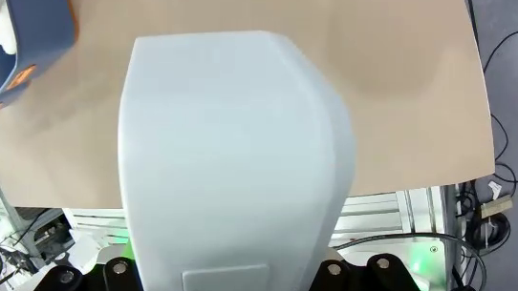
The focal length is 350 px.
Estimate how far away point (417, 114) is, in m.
0.240
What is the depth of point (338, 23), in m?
0.248
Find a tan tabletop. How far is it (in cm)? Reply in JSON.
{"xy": [312, 10], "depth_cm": 25.5}
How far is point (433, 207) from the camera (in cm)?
40.0
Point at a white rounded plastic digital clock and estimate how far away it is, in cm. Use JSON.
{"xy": [230, 172], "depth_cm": 6.2}
